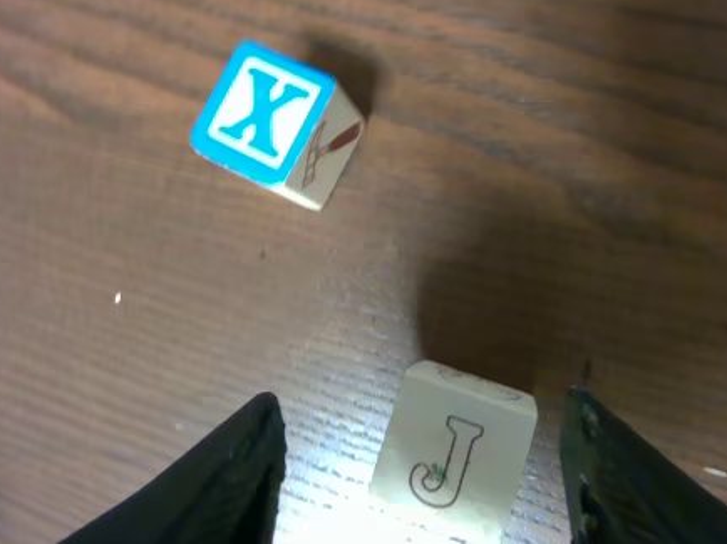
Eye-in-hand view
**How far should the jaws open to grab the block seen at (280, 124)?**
3.9 cm

